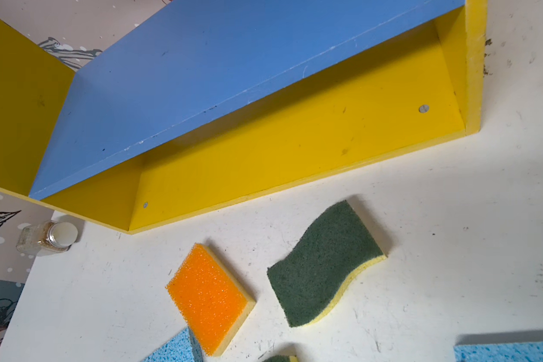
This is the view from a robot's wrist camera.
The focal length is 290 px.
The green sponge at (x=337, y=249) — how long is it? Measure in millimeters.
109 millimetres.

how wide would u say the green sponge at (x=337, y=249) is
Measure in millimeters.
64 millimetres.

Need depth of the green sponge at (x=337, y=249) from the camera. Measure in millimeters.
277 millimetres.

